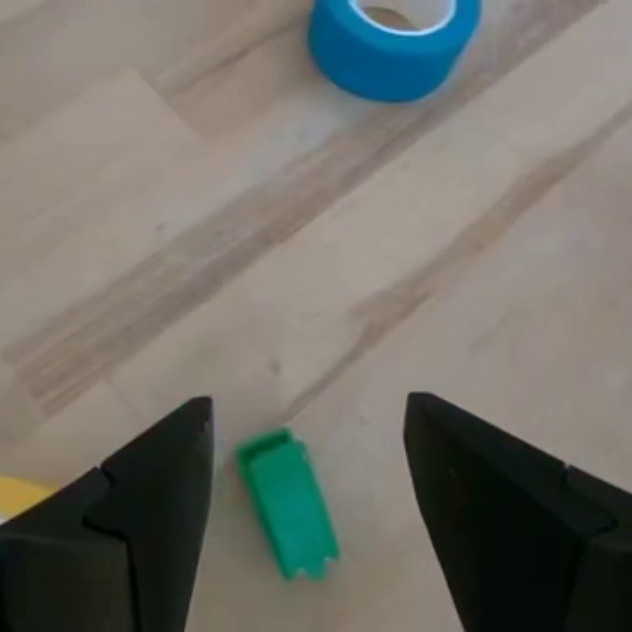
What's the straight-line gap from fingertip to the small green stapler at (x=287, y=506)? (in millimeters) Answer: 54 mm
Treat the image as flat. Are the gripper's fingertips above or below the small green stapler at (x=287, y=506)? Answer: above
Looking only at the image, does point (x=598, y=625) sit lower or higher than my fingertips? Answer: lower
